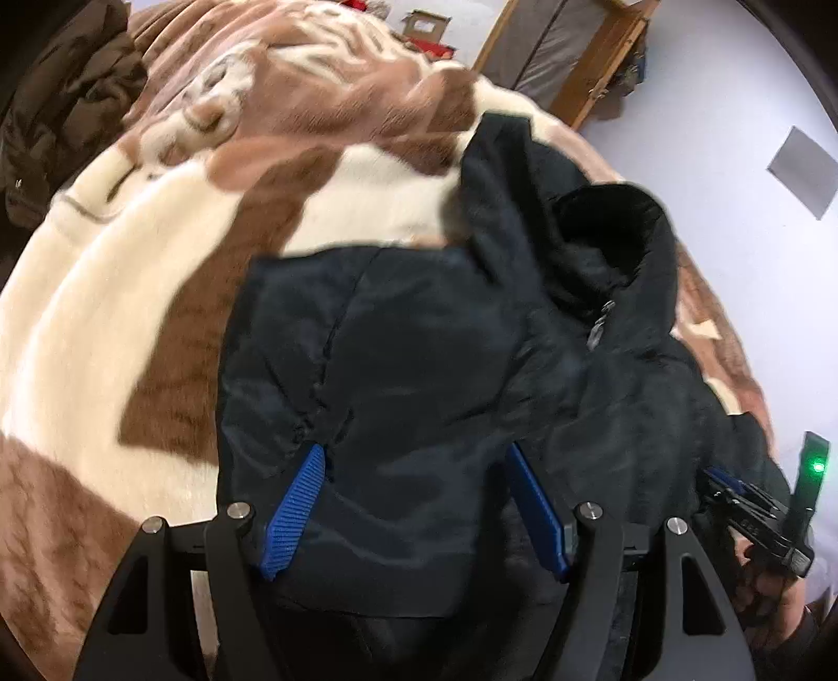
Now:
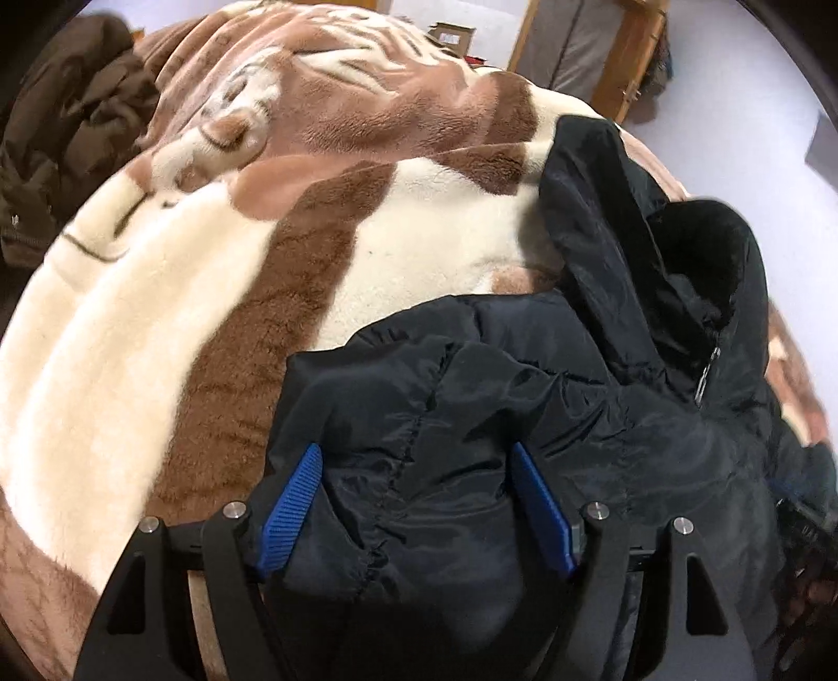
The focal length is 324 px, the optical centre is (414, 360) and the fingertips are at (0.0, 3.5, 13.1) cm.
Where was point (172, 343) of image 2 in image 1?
[158, 282]
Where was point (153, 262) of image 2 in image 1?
[142, 222]
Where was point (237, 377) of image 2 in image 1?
[207, 303]
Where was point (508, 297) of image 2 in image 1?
[416, 250]
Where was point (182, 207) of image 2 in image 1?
[165, 179]
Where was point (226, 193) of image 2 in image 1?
[203, 169]
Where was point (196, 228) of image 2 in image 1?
[177, 197]
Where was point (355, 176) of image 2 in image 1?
[309, 158]
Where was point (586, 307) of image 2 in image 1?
[482, 261]
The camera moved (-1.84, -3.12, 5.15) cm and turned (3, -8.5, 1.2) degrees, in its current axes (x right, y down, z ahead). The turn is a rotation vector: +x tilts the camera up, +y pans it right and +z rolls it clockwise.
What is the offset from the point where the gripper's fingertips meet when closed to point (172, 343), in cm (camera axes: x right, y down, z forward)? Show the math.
In image 1: (158, 282)
Lens distortion: too large to triangulate
Estimated depth ≈ 13.8 cm
Right of the camera ≈ -13.0 cm
Down from the camera ≈ -0.9 cm
From the fingertips = (right, down, depth) - fingertips = (-13.0, -0.9, 13.8) - (0.0, 3.5, 13.1) = (-13.0, -4.4, 0.7) cm
Would the fingertips close on that exact spot? no
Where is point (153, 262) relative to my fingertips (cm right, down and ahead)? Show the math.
In image 1: (142, 222)
Lens distortion: too large to triangulate
Estimated depth ≈ 14.8 cm
Right of the camera ≈ -16.5 cm
Down from the camera ≈ -6.2 cm
From the fingertips = (right, down, depth) - fingertips = (-16.5, -6.2, 14.8) - (0.0, 3.5, 13.1) = (-16.5, -9.7, 1.7) cm
Would the fingertips close on that exact spot? no
